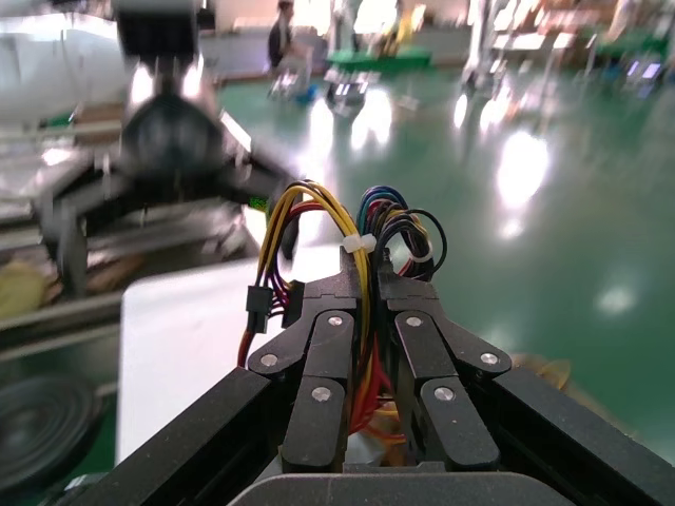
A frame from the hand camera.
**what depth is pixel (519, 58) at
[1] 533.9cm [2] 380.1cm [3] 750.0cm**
1

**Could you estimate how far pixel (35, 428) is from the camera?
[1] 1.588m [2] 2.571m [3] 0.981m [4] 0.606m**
3

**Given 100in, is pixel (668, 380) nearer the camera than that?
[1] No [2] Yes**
2

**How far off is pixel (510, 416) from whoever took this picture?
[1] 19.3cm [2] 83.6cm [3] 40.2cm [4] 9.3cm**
4

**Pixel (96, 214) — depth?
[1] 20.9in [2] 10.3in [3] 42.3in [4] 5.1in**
2

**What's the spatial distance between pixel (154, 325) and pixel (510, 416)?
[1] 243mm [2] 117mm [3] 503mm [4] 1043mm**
4

